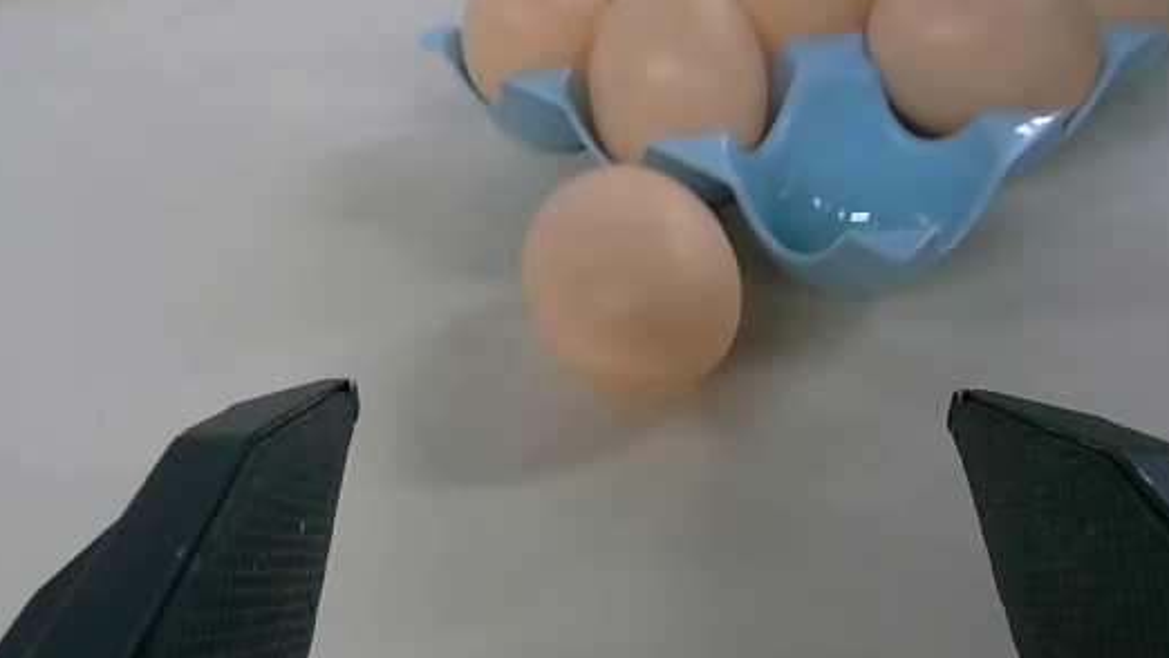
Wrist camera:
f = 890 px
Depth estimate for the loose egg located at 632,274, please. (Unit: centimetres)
Around 15.5 cm.
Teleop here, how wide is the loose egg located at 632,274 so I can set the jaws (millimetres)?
Around 39 mm.
